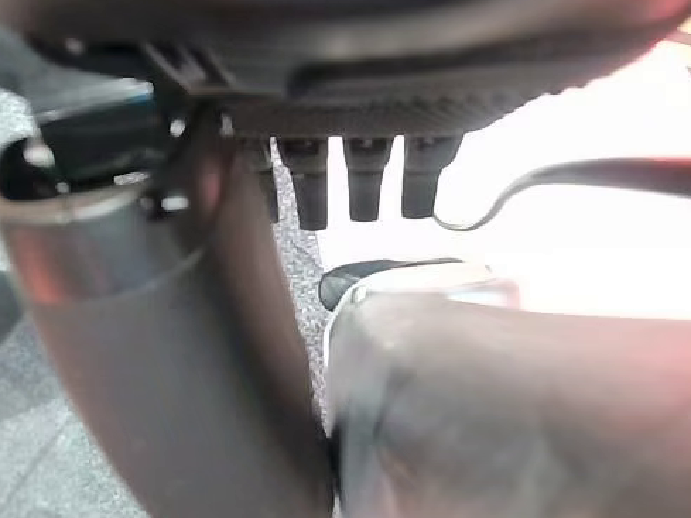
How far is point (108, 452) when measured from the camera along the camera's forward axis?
7.5 centimetres

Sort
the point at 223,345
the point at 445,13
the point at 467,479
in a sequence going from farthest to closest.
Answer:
1. the point at 467,479
2. the point at 223,345
3. the point at 445,13

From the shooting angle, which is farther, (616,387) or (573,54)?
(616,387)

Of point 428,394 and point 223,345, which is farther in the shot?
point 428,394

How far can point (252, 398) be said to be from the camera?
78 millimetres

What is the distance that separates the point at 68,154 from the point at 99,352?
0.095 ft

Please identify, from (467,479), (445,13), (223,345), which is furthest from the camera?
(467,479)

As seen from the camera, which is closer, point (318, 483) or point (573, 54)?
point (573, 54)

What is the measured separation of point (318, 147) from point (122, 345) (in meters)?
0.075

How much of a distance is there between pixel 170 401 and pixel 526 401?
0.074 meters

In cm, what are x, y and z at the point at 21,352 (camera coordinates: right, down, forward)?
(-41.5, 11.9, 52.0)

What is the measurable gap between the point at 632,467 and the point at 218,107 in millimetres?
97

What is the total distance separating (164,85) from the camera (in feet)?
0.173

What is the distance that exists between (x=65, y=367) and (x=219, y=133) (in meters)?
0.044

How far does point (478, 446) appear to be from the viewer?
0.094 metres

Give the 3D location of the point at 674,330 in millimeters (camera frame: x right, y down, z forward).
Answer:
(71, 16, 96)

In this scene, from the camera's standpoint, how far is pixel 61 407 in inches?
20.54

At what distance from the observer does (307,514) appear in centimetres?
10.3

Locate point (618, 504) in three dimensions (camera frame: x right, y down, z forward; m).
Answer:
(0.050, 0.045, 0.081)

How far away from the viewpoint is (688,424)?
81 mm

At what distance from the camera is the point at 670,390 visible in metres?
0.082

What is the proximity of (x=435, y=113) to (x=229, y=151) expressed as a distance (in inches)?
1.33

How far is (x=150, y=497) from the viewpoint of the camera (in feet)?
0.270
